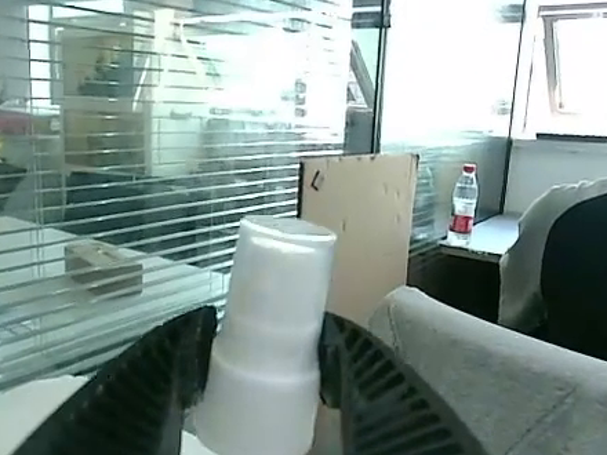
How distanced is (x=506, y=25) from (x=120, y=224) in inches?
66.08

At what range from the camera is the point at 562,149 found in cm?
230.5

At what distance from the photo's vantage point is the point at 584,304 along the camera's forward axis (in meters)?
0.868

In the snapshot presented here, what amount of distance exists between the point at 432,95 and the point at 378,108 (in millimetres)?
309

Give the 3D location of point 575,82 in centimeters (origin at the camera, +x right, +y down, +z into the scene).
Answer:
(99.5, -53.3, 231.7)

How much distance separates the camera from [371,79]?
54.81 inches

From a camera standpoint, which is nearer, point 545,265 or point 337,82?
point 545,265

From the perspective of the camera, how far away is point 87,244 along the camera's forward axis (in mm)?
816

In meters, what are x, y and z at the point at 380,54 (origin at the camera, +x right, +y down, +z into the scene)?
(0.172, -0.390, 1.407)

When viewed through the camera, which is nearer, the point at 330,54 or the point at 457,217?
the point at 330,54

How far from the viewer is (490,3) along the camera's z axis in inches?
76.31

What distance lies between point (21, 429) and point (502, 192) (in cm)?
201.5

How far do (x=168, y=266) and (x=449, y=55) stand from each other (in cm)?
113.3

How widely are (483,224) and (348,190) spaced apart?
3.453 feet

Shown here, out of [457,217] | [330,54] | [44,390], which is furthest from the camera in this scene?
[457,217]

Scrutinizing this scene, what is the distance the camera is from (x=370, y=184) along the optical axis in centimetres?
128.7

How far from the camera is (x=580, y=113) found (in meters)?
2.315

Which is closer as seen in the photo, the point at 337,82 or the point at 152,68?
the point at 152,68

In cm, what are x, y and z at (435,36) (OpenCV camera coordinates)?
(34.4, -50.1, 164.4)

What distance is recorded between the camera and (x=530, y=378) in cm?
49.5

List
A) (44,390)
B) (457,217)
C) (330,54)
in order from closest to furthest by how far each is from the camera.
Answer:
(44,390) < (330,54) < (457,217)

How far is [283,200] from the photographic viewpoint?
1177 mm

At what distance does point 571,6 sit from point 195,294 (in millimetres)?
1922
